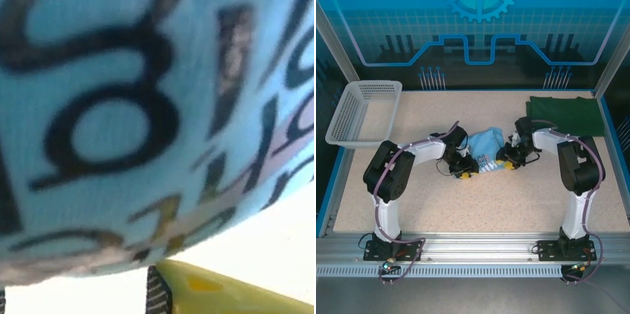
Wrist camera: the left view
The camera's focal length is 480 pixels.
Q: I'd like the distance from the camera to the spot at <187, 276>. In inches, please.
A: 3.3
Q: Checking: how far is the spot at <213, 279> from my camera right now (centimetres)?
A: 8.5
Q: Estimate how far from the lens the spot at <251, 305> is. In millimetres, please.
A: 77
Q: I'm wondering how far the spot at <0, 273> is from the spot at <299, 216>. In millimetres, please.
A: 151
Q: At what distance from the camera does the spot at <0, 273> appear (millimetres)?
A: 60
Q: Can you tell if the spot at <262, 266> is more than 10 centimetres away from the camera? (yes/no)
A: yes
